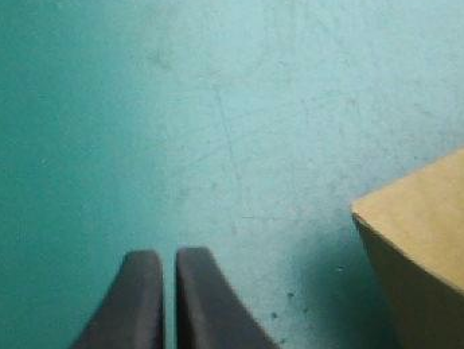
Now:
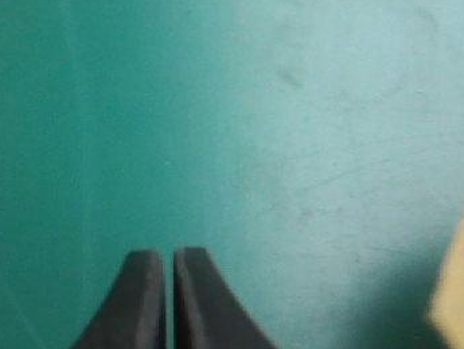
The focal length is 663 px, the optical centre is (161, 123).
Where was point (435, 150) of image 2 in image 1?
[299, 117]
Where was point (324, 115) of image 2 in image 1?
[194, 94]
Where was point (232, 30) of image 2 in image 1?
[98, 18]
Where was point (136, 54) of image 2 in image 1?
[4, 51]
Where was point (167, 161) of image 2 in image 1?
[44, 156]
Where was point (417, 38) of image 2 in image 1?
[276, 10]
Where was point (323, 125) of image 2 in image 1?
[194, 104]
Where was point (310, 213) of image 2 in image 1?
[187, 191]
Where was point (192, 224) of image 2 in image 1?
[74, 216]
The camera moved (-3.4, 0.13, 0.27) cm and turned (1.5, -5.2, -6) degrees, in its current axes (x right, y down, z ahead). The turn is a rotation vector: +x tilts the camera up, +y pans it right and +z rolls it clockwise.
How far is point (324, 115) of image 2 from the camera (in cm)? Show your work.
In image 1: (194, 94)
Lens distortion: small
With the camera's turn undone = (194, 94) rotated by (-1.5, 5.2, 6) degrees = (257, 118)
Shift in x = 257 - 324 = -67 px
Pixels from centre = 257 - 161 = 96 px
Depth = (focal length · move right - pixels from centre · move ahead) / shift = (663 · (-3.4) - 96 · 0.27) / (-67) = (-2254.2 - 25.92) / (-67) = -2280.12 / (-67) = 34.0 cm
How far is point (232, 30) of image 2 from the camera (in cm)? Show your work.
In image 1: (98, 18)
Lens distortion: small
With the camera's turn undone = (98, 18) rotated by (-1.5, 5.2, 6) degrees = (169, 33)
Shift in x = 169 - 232 = -63 px
Pixels from centre = 169 - 161 = 8 px
Depth = (focal length · move right - pixels from centre · move ahead) / shift = (663 · (-3.4) - 8 · 0.27) / (-63) = (-2254.2 - 2.16) / (-63) = -2256.36 / (-63) = 35.8 cm
